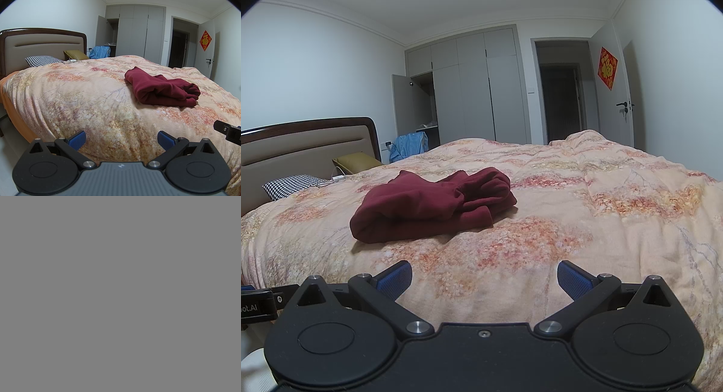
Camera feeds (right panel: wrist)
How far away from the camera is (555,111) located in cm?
410.0

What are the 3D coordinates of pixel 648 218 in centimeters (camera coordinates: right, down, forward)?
(24.1, 1.6, 27.0)

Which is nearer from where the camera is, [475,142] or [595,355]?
[595,355]

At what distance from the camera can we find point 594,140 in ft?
3.720

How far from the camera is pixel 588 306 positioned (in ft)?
0.215

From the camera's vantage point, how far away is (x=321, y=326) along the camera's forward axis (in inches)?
1.79

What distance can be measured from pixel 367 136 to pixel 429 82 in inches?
72.75

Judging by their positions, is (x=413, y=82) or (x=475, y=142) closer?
(x=475, y=142)

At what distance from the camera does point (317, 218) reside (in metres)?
0.431

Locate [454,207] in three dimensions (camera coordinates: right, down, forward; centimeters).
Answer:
(-4.3, 0.1, 31.0)

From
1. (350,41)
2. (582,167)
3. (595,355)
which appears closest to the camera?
(595,355)

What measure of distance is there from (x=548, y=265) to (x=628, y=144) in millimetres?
2442

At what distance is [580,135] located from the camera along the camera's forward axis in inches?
57.26

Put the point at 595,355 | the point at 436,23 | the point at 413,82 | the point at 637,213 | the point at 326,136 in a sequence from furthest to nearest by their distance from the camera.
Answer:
the point at 413,82 → the point at 436,23 → the point at 326,136 → the point at 637,213 → the point at 595,355

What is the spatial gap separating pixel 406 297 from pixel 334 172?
1921 millimetres

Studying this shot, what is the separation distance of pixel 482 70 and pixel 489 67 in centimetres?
10.7

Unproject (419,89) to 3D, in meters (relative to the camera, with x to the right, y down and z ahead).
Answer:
(-1.121, -2.003, 3.341)

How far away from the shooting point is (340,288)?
0.249 feet

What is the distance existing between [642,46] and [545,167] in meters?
2.472

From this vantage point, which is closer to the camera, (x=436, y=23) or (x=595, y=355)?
(x=595, y=355)

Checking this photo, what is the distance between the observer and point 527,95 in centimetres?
275.6

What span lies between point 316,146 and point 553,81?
13.983 feet

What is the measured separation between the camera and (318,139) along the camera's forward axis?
147.7 centimetres
